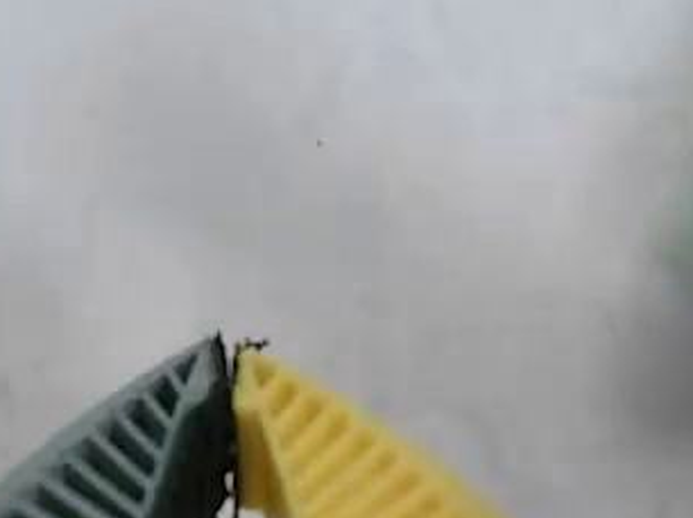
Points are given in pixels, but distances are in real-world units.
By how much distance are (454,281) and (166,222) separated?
5.8 cm

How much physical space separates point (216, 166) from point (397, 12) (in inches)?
1.97

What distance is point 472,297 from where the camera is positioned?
199 mm

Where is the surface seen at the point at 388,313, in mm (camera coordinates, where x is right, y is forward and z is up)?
(8, 199, -10)

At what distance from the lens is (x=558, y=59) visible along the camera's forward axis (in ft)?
0.688

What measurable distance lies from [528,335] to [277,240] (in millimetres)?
52

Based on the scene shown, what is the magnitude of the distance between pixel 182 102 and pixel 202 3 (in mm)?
23

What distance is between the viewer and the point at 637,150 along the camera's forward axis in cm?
20.5

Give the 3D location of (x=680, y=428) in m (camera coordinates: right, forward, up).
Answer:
(0.061, 0.193, -0.031)

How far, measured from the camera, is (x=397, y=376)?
19.6 centimetres

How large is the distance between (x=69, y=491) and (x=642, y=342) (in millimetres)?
129

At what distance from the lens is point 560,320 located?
19.8 centimetres

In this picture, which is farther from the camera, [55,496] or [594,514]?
[594,514]

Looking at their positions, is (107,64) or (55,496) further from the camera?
(107,64)

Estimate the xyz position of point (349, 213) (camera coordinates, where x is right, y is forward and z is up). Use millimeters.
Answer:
(1, 203, 9)

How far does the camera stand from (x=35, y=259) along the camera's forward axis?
203mm

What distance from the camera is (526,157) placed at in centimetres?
20.5

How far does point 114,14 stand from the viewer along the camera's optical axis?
0.702 ft

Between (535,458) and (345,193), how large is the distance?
0.062 m

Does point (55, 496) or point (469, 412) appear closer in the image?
point (55, 496)

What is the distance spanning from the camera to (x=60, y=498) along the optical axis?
96 millimetres
